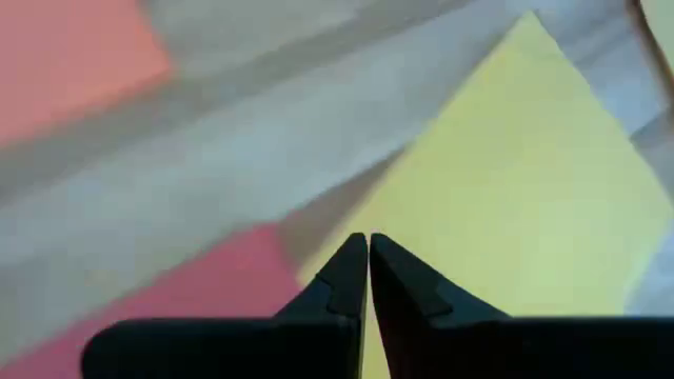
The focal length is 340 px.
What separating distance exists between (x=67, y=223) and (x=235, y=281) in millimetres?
85

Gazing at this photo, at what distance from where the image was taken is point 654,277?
0.317m

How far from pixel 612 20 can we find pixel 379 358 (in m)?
0.356

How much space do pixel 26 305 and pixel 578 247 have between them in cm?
36.9

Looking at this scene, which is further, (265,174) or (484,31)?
(484,31)

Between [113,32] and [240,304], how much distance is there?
0.156m

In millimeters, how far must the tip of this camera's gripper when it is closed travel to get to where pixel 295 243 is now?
99

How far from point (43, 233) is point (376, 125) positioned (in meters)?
0.186

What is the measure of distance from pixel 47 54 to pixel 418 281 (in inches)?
7.75

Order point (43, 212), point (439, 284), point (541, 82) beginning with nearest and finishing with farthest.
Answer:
1. point (439, 284)
2. point (43, 212)
3. point (541, 82)

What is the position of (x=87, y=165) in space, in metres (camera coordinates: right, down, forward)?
(-0.124, -0.013, 0.166)

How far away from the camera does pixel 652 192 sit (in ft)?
1.051

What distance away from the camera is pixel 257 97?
0.641ft

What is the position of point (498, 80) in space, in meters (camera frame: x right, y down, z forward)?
(0.121, -0.086, 0.258)

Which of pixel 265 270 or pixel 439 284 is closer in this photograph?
pixel 439 284

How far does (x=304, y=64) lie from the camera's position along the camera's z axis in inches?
8.09

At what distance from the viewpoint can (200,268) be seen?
18.2 cm

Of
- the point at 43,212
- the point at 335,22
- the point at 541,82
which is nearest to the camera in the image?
the point at 43,212

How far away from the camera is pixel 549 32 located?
27.8 centimetres

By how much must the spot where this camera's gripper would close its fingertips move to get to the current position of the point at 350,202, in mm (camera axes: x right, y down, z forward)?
(-4, -13, 105)

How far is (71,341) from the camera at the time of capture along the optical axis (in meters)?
0.161

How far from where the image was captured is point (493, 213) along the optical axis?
0.254 metres

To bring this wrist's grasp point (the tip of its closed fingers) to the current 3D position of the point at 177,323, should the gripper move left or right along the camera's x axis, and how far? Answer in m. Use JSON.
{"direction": "left", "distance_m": 0.026}

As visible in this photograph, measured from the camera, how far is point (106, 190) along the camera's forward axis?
16.9 centimetres

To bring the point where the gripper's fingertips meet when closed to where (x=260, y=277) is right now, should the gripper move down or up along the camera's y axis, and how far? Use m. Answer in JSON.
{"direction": "down", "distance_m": 0.029}

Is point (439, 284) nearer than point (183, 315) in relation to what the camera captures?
Yes

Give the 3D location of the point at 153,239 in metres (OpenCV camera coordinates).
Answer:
(-0.097, 0.024, 0.175)
